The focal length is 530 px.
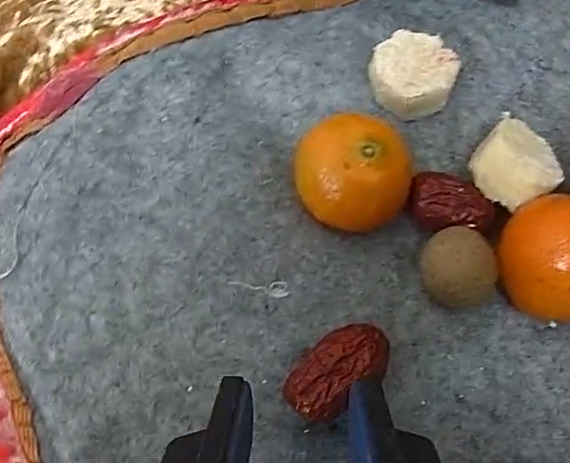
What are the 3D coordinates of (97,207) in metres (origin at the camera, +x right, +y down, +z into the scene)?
(-0.058, -0.008, 0.157)

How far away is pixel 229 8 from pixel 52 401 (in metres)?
0.154

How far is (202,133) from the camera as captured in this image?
166 mm

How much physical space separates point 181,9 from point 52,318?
0.126m

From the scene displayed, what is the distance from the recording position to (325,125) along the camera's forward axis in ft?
0.479

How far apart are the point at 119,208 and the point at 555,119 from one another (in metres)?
0.149

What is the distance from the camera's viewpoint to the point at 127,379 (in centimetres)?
13.9

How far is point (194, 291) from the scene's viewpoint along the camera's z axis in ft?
0.487

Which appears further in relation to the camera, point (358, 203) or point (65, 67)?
point (65, 67)

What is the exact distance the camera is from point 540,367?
12.9cm

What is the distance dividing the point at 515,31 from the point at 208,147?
0.120 metres

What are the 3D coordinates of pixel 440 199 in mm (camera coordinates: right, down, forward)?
(45, -9, 148)

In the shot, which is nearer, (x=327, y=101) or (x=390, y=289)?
(x=390, y=289)

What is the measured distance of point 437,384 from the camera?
0.133 meters

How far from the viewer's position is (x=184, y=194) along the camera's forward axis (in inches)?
6.26

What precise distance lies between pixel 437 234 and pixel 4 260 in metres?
0.131

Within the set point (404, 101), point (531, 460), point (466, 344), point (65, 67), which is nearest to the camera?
point (531, 460)

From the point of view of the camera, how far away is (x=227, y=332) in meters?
0.144

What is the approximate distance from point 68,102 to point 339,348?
0.127 metres

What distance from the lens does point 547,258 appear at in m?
0.126

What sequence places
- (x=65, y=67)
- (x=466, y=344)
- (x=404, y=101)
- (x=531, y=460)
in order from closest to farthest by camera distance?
(x=531, y=460)
(x=466, y=344)
(x=404, y=101)
(x=65, y=67)

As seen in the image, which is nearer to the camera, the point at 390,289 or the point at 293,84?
the point at 390,289

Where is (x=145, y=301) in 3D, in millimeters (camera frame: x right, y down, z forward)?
(-40, 20, 147)
